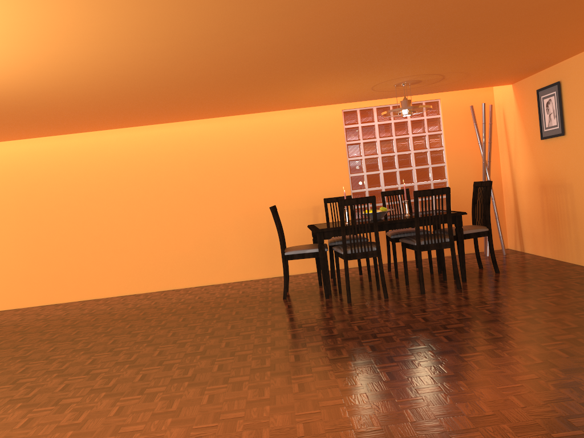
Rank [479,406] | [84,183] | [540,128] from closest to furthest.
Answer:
[479,406]
[540,128]
[84,183]

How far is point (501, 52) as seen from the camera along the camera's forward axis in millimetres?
3615

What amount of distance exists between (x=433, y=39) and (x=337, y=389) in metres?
2.11

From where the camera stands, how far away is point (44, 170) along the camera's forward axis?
5367 millimetres

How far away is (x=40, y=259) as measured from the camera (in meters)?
5.41

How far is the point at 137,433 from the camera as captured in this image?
2062 millimetres

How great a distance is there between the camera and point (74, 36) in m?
2.29

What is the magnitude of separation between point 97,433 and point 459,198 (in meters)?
4.49

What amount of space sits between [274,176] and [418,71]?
2.05 meters

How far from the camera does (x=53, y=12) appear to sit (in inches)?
78.7

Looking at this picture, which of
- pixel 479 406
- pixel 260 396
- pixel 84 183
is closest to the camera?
pixel 479 406

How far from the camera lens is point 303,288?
4673 mm

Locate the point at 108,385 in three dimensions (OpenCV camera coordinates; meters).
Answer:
(-0.97, 0.88, 2.68)

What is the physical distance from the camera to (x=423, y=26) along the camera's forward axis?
2.76 meters

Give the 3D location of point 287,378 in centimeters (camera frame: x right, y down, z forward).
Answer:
(-2, 78, 247)

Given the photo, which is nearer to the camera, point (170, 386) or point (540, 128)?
point (170, 386)

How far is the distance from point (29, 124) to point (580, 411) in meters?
4.29

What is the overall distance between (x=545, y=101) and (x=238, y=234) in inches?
127

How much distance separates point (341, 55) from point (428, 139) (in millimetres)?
2649

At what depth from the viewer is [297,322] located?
3501mm

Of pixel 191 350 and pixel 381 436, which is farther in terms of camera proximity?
pixel 191 350

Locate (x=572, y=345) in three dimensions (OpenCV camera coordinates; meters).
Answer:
(1.36, 0.62, 2.46)

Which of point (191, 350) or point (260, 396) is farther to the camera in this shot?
point (191, 350)
